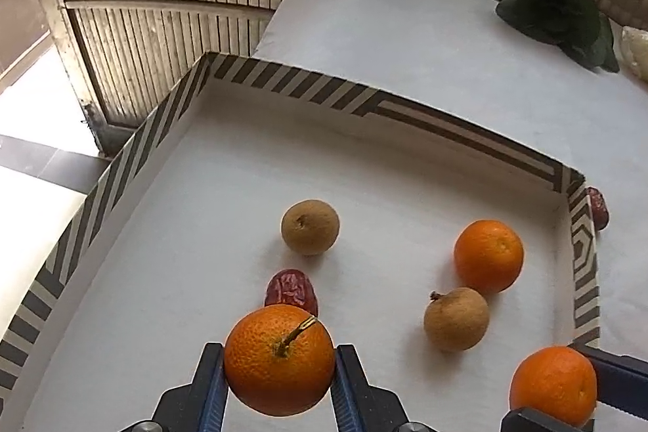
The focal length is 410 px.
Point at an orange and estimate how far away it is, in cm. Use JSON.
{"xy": [280, 349], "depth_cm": 10.1}
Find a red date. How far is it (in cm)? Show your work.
Pixel: (291, 287)
Edge pixels: (268, 285), (314, 294)
Size in pixels = √((314 - 268)² + (294 - 285)²) = 47 px
Physical size ≈ 1.9 cm
Distance = focal length · physical size / size in pixels = 410 · 1.9 / 47 = 16.6 cm
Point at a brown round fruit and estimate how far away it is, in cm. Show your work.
Pixel: (309, 222)
Edge pixels: (289, 247), (330, 206)
Size in pixels = √((330 - 289)² + (247 - 206)²) = 58 px
Physical size ≈ 2.4 cm
Distance = focal length · physical size / size in pixels = 410 · 2.4 / 58 = 17.0 cm
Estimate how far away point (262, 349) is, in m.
0.103
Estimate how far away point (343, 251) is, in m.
0.185
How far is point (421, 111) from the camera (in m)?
0.188
